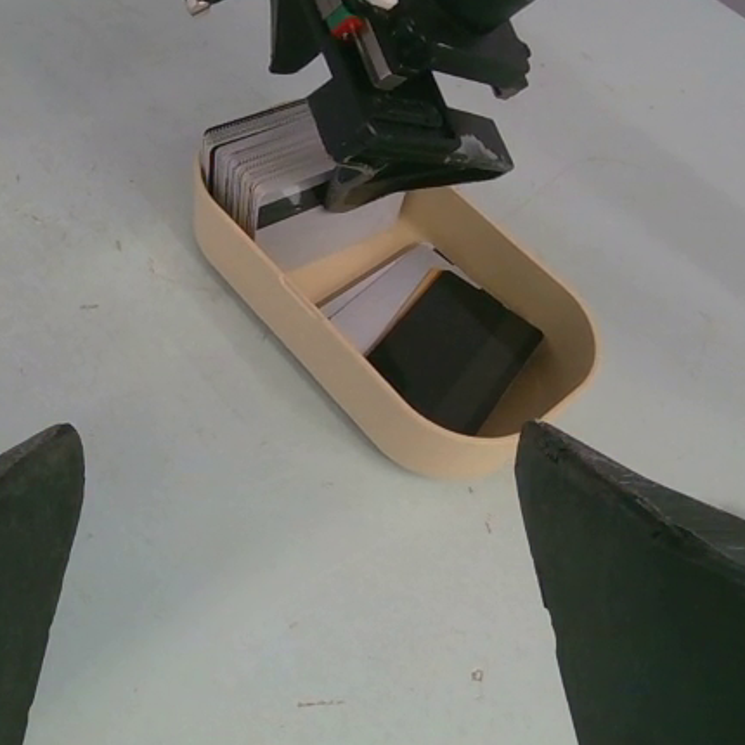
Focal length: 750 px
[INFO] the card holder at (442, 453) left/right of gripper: right
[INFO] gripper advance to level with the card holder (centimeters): 6.3
